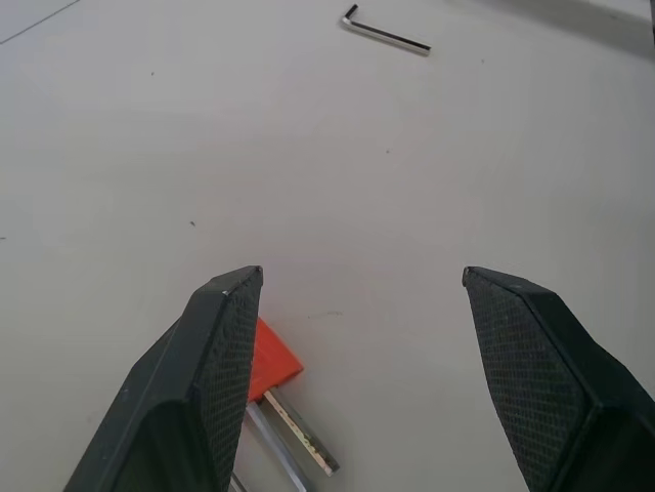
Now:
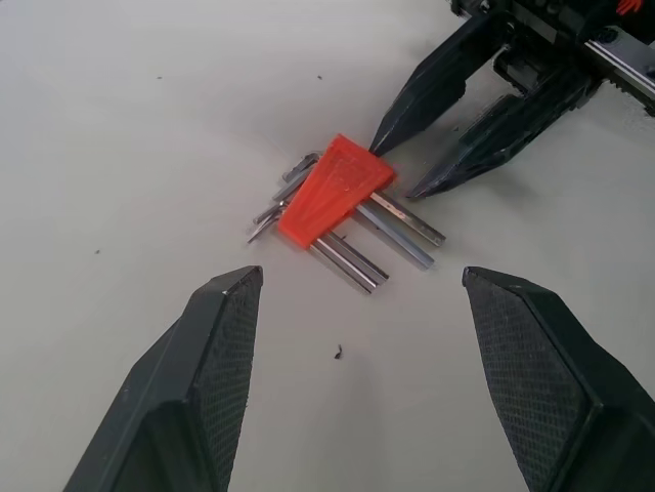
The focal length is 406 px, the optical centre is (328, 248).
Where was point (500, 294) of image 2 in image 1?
on the gripper
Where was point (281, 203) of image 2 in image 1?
hidden
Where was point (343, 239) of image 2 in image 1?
hidden
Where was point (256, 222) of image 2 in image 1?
hidden
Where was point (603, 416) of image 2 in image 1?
on the gripper
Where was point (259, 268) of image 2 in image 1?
on the gripper
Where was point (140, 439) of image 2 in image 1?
on the gripper
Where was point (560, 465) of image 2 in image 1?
on the gripper
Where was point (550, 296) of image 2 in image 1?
on the gripper
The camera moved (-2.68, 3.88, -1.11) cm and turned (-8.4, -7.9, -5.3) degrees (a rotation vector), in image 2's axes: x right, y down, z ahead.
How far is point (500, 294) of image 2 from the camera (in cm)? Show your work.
Match in image 1: it moves with the camera, so can't triangulate
Estimated depth: about 8.3 cm
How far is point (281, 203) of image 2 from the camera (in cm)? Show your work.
Match in image 1: hidden, so can't triangulate
Estimated depth: about 16.3 cm
